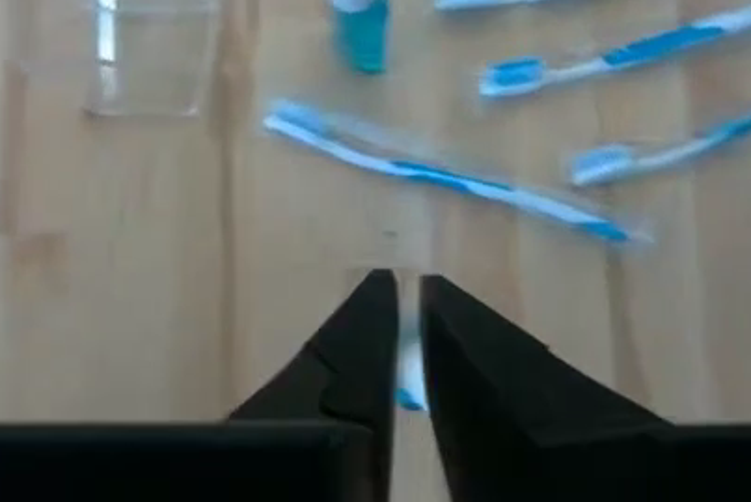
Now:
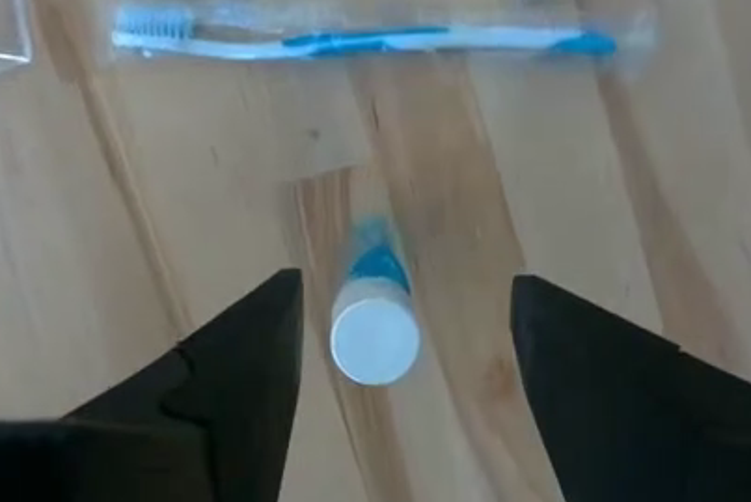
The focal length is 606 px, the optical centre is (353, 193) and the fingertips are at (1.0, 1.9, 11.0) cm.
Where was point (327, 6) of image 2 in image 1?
[431, 147]
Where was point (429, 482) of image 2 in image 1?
out of view
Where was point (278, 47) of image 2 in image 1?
[388, 164]
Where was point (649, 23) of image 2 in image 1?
[652, 229]
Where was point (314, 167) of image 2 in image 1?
[381, 257]
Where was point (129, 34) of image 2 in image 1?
[282, 122]
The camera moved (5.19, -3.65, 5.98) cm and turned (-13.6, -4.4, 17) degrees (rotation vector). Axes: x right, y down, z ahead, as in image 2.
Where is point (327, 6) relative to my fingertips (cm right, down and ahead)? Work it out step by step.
Match in image 1: (431, 147)
Lens distortion: small
With the camera's turn undone = (431, 147) rotated by (13.6, 4.4, -17) degrees = (444, -33)
Disparity in x = 444 - 327 = 117 px
Pixels from centre = 444 - 353 = 91 px
Depth = (focal length * move right - pixels from centre * move ahead) / disparity = (606 * 5.19 - 91 * 5.98) / 117 = (3145.14 - 544.18) / 117 = 2600.96 / 117 = 22.2 cm
Right of the camera = (x - centre x) * depth / focal length = (327 - 353) * 22.2 / 606 = -1.0 cm
Down from the camera = (y - centre y) * depth / focal length = (6 - 193) * 22.2 / 606 = -6.9 cm
Offset = (right, down, depth) - fingertips = (-1.0, -6.9, 22.2) - (1.0, 1.9, 11.0) = (-2.0, -8.8, 11.2) cm
Between the fingers? no
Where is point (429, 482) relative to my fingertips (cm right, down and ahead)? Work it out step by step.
Match in image 1: out of view, so can't triangulate
Depth by eye ~ 25.5 cm
Right of the camera = (x - centre x) * depth / focal length = (429 - 353) * 25.5 / 606 = 3.2 cm
Down from the camera = (y - centre y) * depth / focal length = (482 - 193) * 25.5 / 606 = 12.2 cm
Offset = (right, down, depth) - fingertips = (3.2, 12.2, 25.5) - (1.0, 1.9, 11.0) = (2.2, 10.3, 14.5) cm
Between the fingers? no
